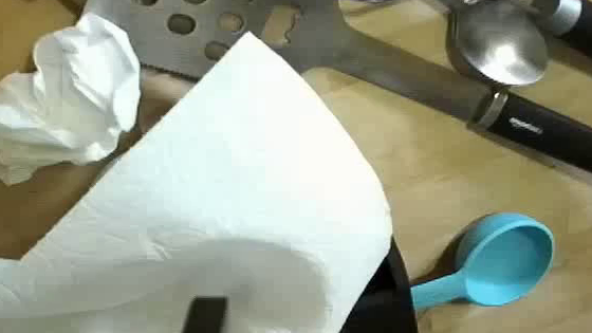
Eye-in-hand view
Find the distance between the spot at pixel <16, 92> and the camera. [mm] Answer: 374 millimeters.
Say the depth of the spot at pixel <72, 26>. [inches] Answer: 15.3 inches.
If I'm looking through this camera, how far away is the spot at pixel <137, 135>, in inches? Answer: 16.7 inches.
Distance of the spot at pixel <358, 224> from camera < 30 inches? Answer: Yes.
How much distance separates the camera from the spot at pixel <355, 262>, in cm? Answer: 37.4 centimeters.
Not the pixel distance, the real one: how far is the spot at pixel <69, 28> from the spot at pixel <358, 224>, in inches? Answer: 6.4 inches.
